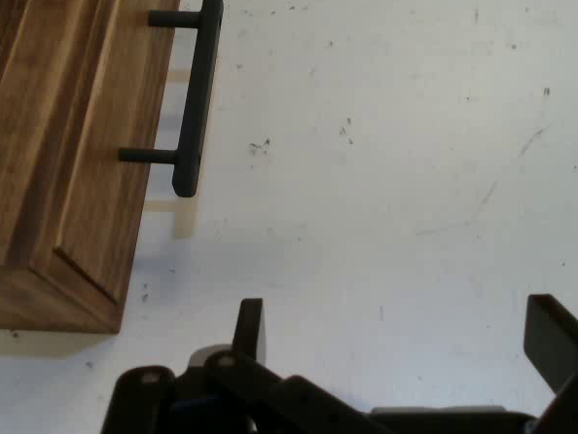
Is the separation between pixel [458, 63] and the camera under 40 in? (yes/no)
Yes.

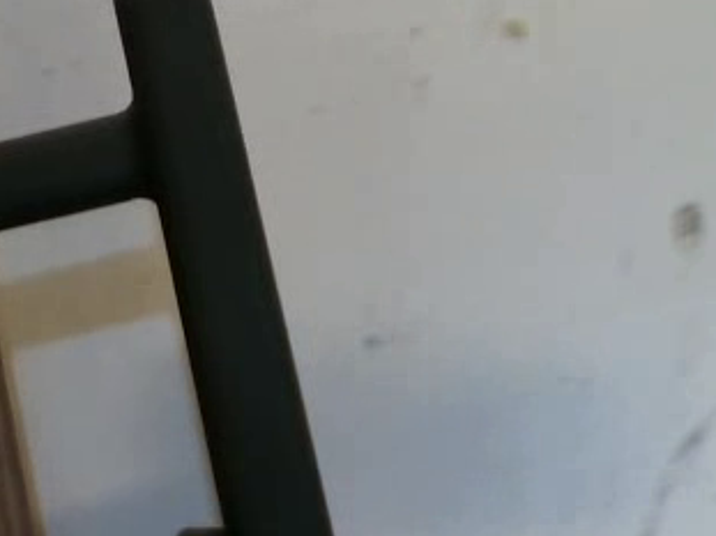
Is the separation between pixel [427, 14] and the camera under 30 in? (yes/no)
Yes.

